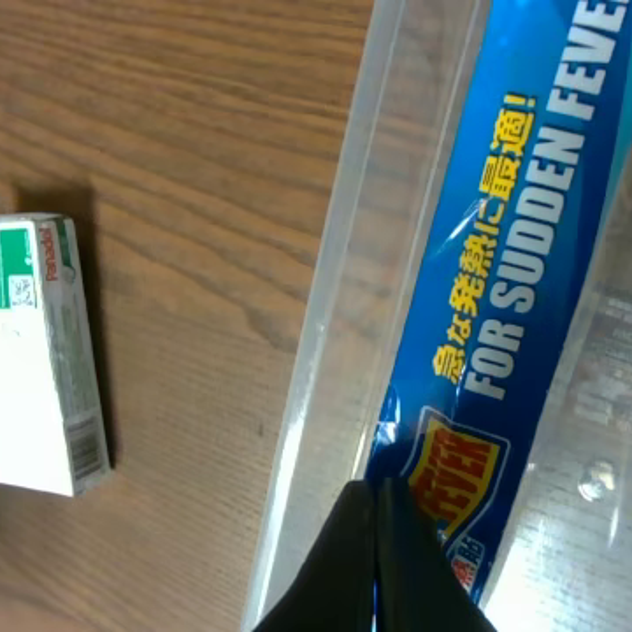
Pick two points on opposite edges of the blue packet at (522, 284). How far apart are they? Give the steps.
Physical size: about 2.4 cm
Opposite edges: (424, 256), (577, 300)
Size in the image = sqrt((577 - 424)^2 + (300 - 256)^2) = 159 px
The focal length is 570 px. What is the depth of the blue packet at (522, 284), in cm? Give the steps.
Distance = focal length * physical size / size in the image = 570 * 2.4 / 159 = 8.6 cm
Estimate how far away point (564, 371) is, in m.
0.183
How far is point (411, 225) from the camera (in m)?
0.195
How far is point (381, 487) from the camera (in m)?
0.088
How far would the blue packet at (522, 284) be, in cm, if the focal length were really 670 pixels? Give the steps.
Distance = focal length * physical size / size in the image = 670 * 2.4 / 159 = 10.1 cm
